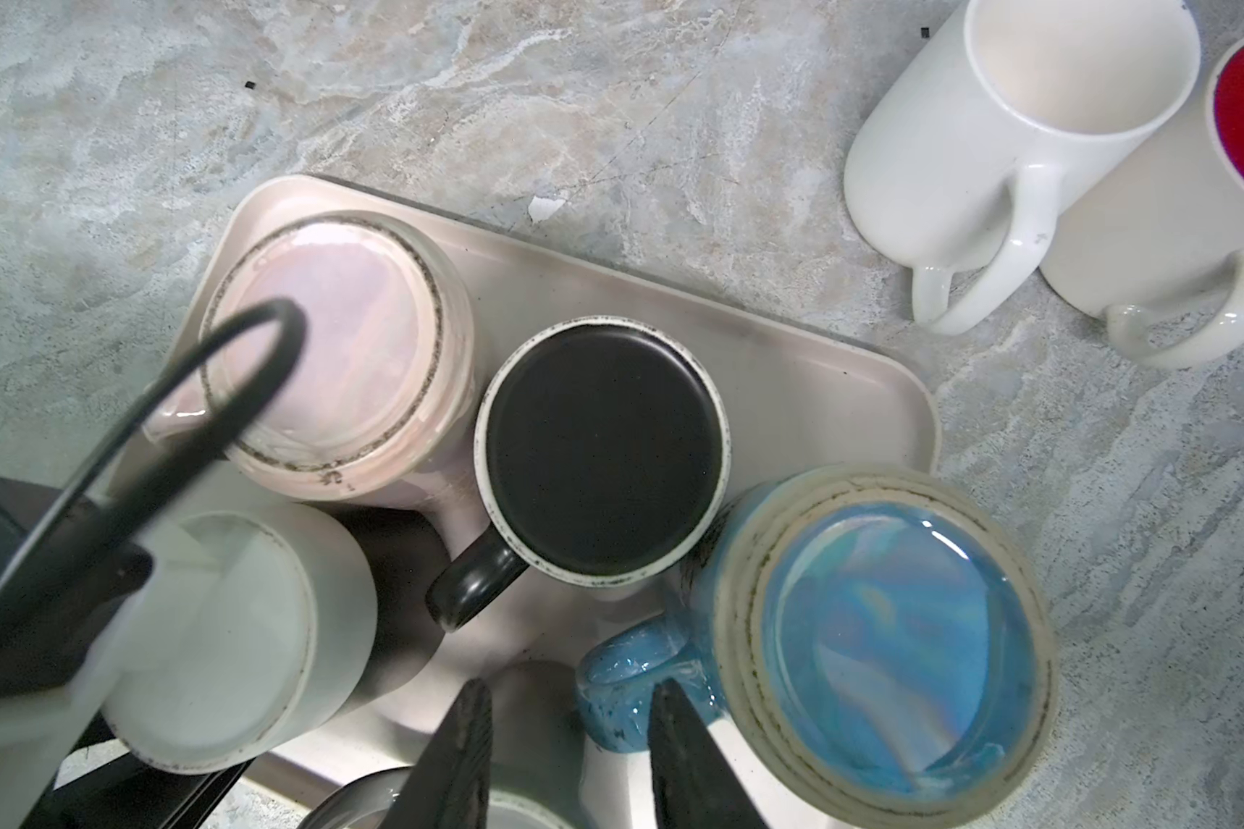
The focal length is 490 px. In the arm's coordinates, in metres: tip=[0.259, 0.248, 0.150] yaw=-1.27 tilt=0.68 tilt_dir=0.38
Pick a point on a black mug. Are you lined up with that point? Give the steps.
Black mug: at (599, 450)
Going straight down, the gripper lands at: (582, 613)
Error right in the image ≈ 0.008 m
Error up in the image ≈ 0.057 m
Image right, in the arm's axes = (cos(yaw), sin(yaw)) = (cos(-1.27), sin(-1.27)) = (0.296, -0.955)
Image up, in the arm's axes = (-sin(yaw), cos(yaw)) = (0.955, 0.296)
Move = error right × image right + error up × image up = 0.008 × (0.296, -0.955) + 0.057 × (0.955, 0.296) = (0.057, 0.009) m
Target = tip + move = (0.259, 0.248) + (0.057, 0.009) = (0.316, 0.257) m
Length of the move = √(0.057² + 0.009²) = 0.058 m
Lined up (within 0.02 m)? 0.058 ≥ 0.02, so no
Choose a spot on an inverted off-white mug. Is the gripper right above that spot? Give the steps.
Inverted off-white mug: at (216, 638)
Going straight down, the gripper lands at: (582, 613)
Error right in the image ≈ -0.105 m
Error up in the image ≈ 0.003 m
Image right, in the arm's axes = (cos(yaw), sin(yaw)) = (cos(-1.27), sin(-1.27)) = (0.296, -0.955)
Image up, in the arm's axes = (-sin(yaw), cos(yaw)) = (0.955, 0.296)
Move = error right × image right + error up × image up = -0.105 × (0.296, -0.955) + 0.003 × (0.955, 0.296) = (-0.028, 0.101) m
Target = tip + move = (0.259, 0.248) + (-0.028, 0.101) = (0.231, 0.349) m
Length of the move = √((-0.028)² + 0.101²) = 0.105 m
Lined up (within 0.02 m)? 0.105 ≥ 0.02, so no
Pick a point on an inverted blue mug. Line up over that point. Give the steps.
Inverted blue mug: at (892, 678)
Going straight down, the gripper lands at: (582, 613)
Error right in the image ≈ 0.079 m
Error up in the image ≈ -0.001 m
Image right, in the arm's axes = (cos(yaw), sin(yaw)) = (cos(-1.27), sin(-1.27)) = (0.296, -0.955)
Image up, in the arm's axes = (-sin(yaw), cos(yaw)) = (0.955, 0.296)
Move = error right × image right + error up × image up = 0.079 × (0.296, -0.955) + (-0.001) × (0.955, 0.296) = (0.022, -0.076) m
Target = tip + move = (0.259, 0.248) + (0.022, -0.076) = (0.281, 0.172) m
Length of the move = √(0.022² + (-0.076)²) = 0.079 m
Already lined up (within 0.02 m)? 0.079 ≥ 0.02, so no
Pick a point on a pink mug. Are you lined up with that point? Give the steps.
Pink mug: at (335, 345)
Going straight down, the gripper lands at: (582, 613)
Error right in the image ≈ -0.071 m
Error up in the image ≈ 0.084 m
Image right, in the arm's axes = (cos(yaw), sin(yaw)) = (cos(-1.27), sin(-1.27)) = (0.296, -0.955)
Image up, in the arm's axes = (-sin(yaw), cos(yaw)) = (0.955, 0.296)
Move = error right × image right + error up × image up = -0.071 × (0.296, -0.955) + 0.084 × (0.955, 0.296) = (0.059, 0.093) m
Target = tip + move = (0.259, 0.248) + (0.059, 0.093) = (0.318, 0.341) m
Length of the move = √(0.059² + 0.093²) = 0.110 m
Lined up (within 0.02 m)? 0.110 ≥ 0.02, so no
